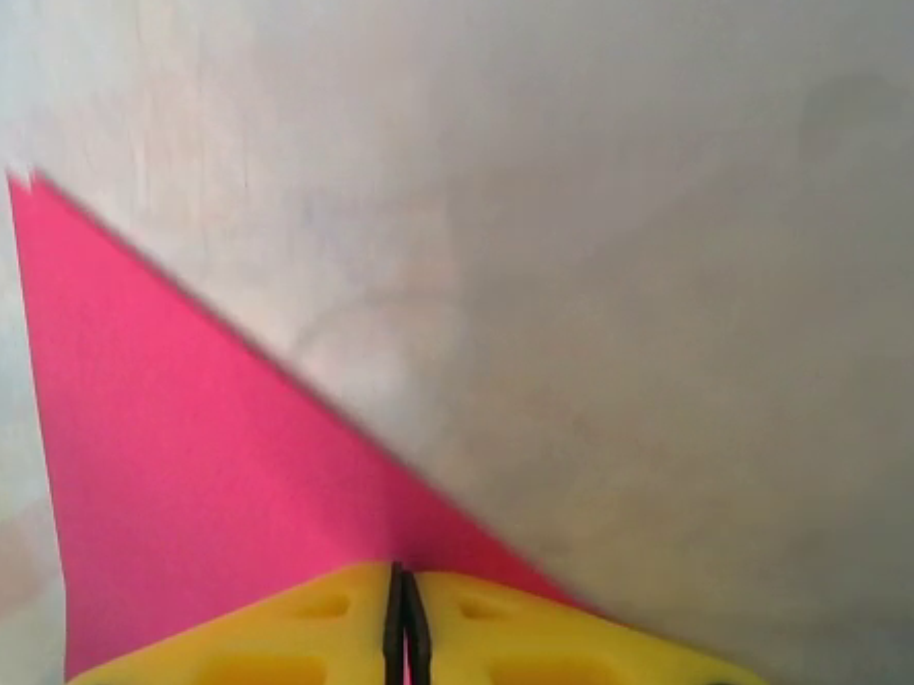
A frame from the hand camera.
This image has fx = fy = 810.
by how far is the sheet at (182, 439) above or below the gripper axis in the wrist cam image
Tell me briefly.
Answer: 6 millimetres up relative to the gripper axis.
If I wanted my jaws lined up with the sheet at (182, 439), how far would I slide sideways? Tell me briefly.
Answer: 31 millimetres left to line up with the sheet at (182, 439).
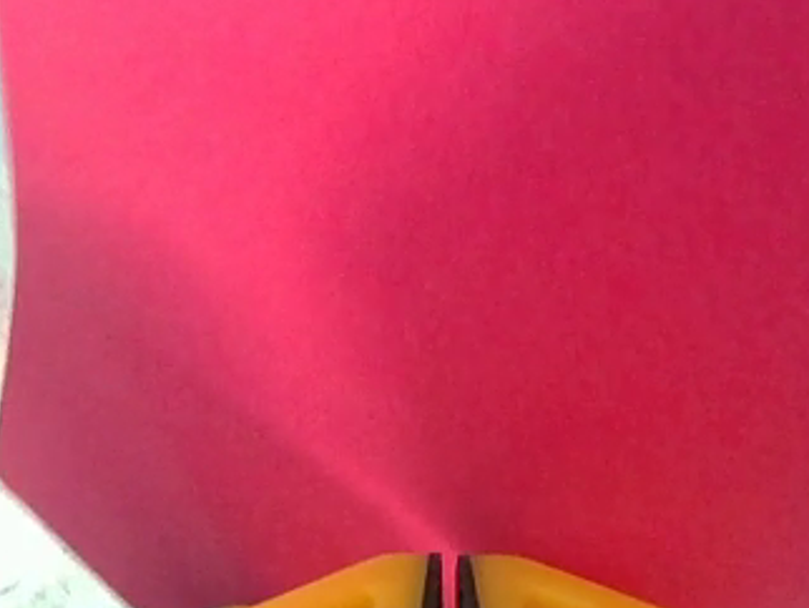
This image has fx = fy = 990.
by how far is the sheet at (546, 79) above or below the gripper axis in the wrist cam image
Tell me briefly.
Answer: 44 millimetres up relative to the gripper axis.
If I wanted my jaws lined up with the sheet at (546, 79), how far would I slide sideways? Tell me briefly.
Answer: 9 millimetres right to line up with the sheet at (546, 79).
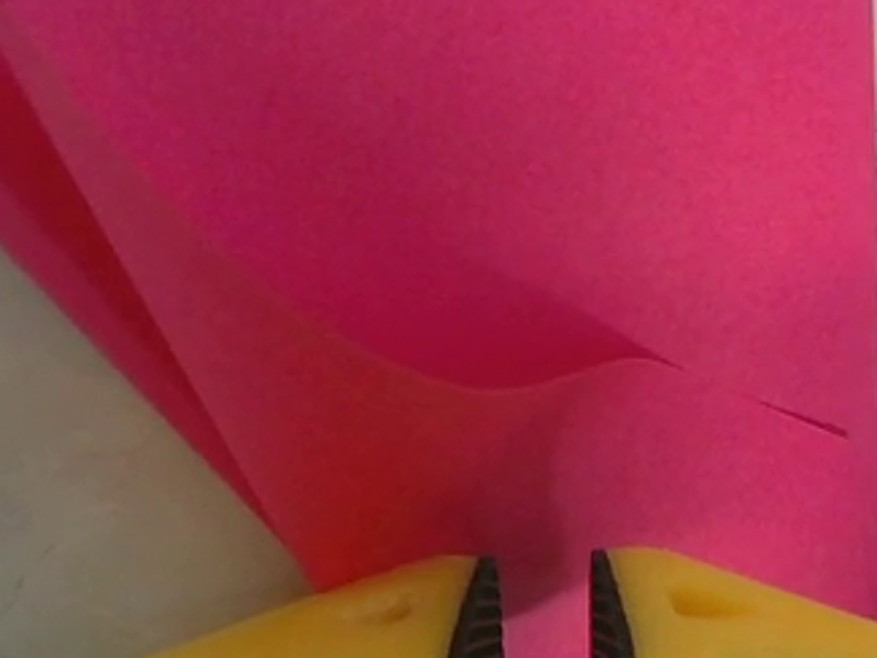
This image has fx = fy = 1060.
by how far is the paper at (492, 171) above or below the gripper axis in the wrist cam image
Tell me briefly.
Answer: 38 millimetres up relative to the gripper axis.
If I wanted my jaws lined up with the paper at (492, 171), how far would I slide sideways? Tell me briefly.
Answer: 4 millimetres left to line up with the paper at (492, 171).
